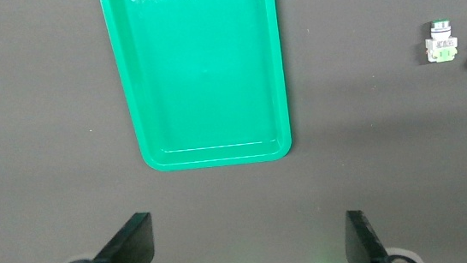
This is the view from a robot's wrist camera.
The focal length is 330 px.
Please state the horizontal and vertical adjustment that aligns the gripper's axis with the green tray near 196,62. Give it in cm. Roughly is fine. left 12 cm, up 10 cm
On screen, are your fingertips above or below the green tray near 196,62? below
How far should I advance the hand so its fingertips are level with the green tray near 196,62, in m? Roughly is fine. roughly 0.40 m
